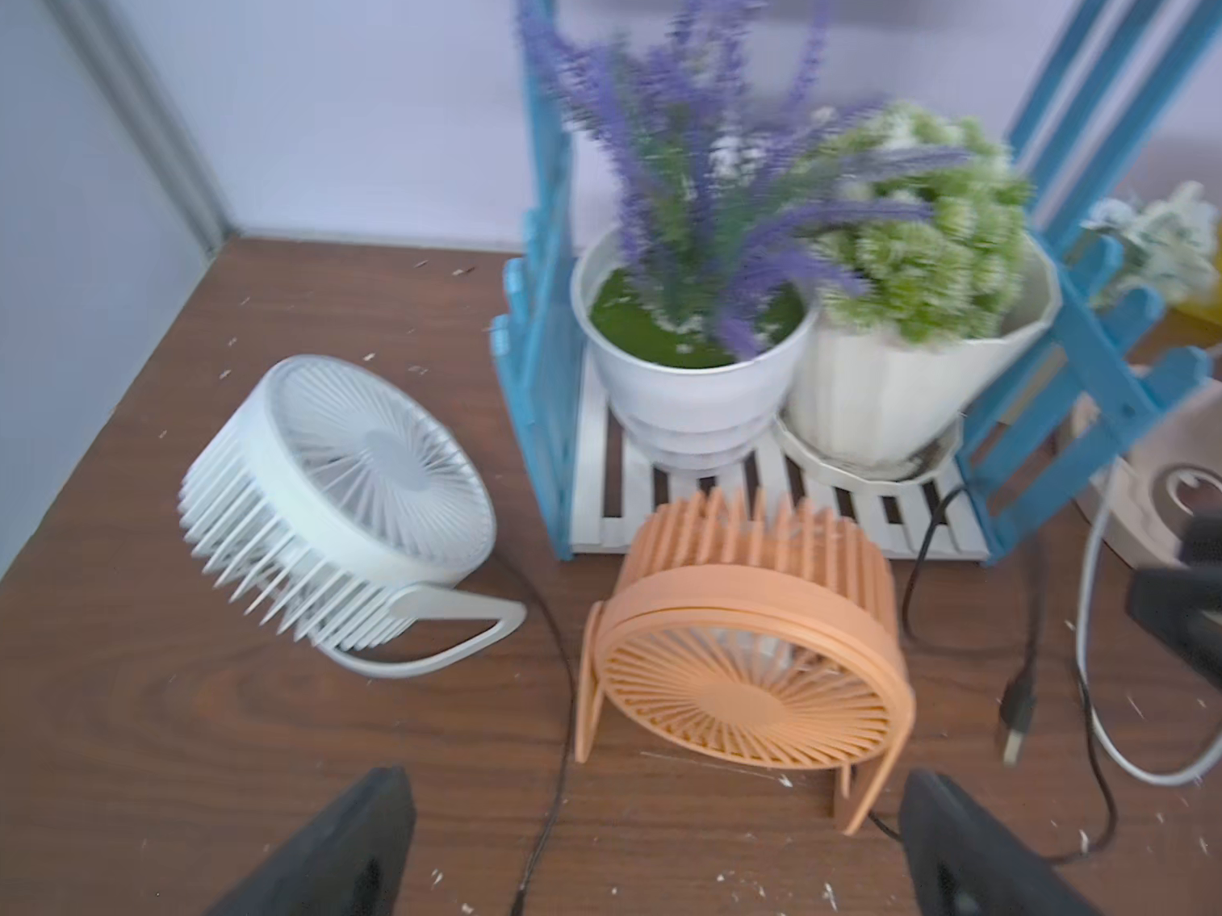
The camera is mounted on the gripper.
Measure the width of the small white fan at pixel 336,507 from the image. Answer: approximately 0.170 m
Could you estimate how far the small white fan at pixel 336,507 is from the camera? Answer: approximately 0.229 m
